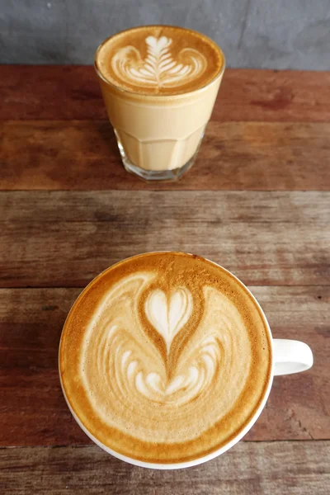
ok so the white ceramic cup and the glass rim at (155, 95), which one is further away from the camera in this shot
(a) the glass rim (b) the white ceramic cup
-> a
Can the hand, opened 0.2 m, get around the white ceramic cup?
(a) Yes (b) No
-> a
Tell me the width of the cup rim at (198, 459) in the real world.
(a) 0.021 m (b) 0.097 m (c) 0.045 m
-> b
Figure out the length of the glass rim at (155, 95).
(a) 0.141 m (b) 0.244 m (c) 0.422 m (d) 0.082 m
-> d
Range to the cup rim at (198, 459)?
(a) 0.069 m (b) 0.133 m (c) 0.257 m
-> c
